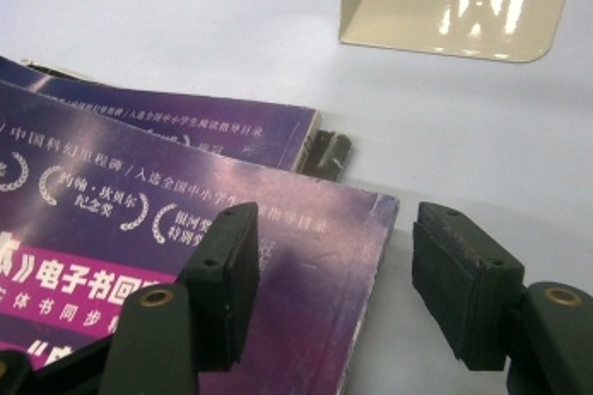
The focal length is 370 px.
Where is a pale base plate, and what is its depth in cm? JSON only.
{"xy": [452, 26], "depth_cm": 15.7}
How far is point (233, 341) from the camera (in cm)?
7.2
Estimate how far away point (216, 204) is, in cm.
10.7
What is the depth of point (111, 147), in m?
0.135
